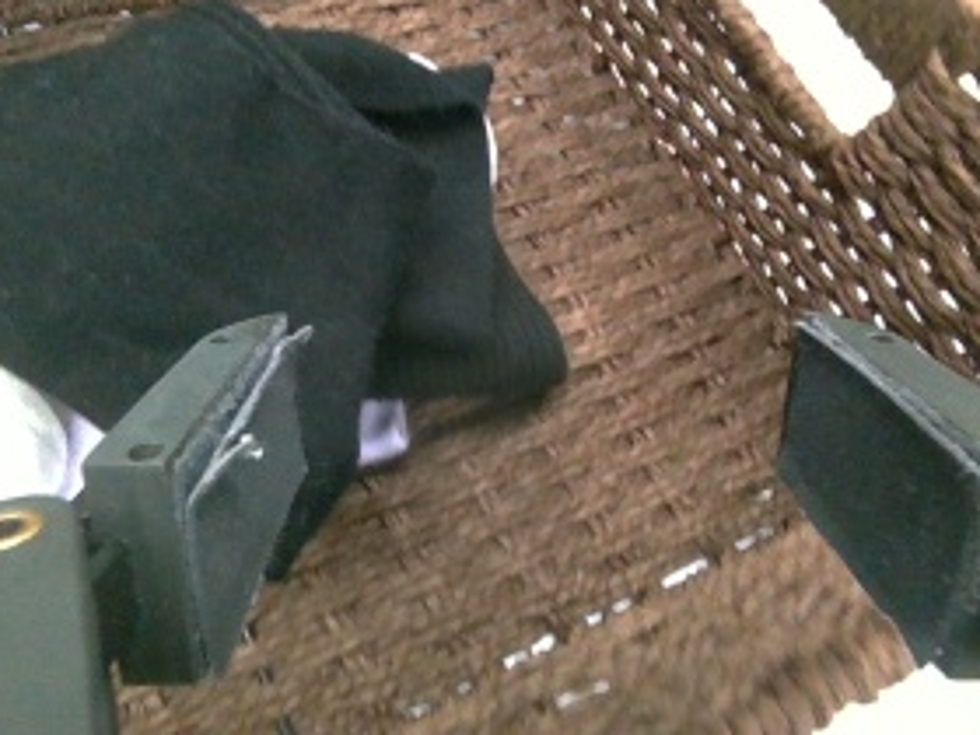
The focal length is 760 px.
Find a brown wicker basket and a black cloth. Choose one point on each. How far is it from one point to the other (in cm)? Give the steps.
Brown wicker basket: pixel (579, 579), depth ~ 20.8 cm
Black cloth: pixel (194, 176), depth ~ 15.5 cm
Gap across the image ~ 13.3 cm
Depth gap = 20.8 - 15.5 = 5.3 cm
Straight-line distance = sqrt(gap across the image**2 + depth gap**2) = sqrt(13.3**2 + 5.3**2) = 14.3 cm
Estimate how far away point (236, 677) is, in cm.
18.5
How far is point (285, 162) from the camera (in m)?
0.160
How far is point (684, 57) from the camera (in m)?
0.242
